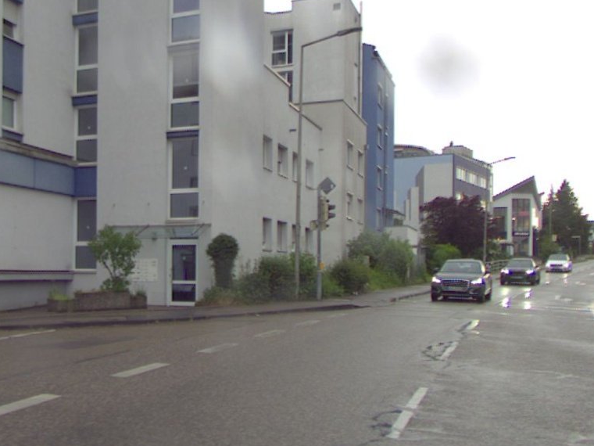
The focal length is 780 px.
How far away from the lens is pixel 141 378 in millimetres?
9137

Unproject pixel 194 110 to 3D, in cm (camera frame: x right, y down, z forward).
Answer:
(-383, -403, 2915)

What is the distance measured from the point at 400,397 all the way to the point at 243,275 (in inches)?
622

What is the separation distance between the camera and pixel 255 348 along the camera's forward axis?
12.7m

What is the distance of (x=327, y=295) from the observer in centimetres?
2744

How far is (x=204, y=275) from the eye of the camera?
81.8 feet

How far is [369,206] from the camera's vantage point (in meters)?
54.6

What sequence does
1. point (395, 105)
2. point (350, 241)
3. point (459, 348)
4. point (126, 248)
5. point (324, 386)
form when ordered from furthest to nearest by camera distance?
1. point (395, 105)
2. point (350, 241)
3. point (126, 248)
4. point (459, 348)
5. point (324, 386)

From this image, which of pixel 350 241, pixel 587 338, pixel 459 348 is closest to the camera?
pixel 459 348

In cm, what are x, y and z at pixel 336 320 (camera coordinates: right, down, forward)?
(86, 218, 1860)

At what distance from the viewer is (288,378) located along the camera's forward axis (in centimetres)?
966

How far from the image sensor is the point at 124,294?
21.4m

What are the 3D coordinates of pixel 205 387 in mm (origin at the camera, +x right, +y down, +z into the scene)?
(-1000, 1751, 8536)

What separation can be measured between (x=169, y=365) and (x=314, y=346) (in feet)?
11.8

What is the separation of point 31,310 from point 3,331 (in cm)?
496

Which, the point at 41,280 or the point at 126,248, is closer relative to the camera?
the point at 126,248

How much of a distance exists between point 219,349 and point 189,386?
3.62 meters

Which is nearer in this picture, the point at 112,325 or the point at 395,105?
the point at 112,325

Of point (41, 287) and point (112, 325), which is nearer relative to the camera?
point (112, 325)

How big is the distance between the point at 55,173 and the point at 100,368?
655 inches

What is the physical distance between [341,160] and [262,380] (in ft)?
112

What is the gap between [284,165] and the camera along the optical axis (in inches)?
1429

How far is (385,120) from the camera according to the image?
57329mm
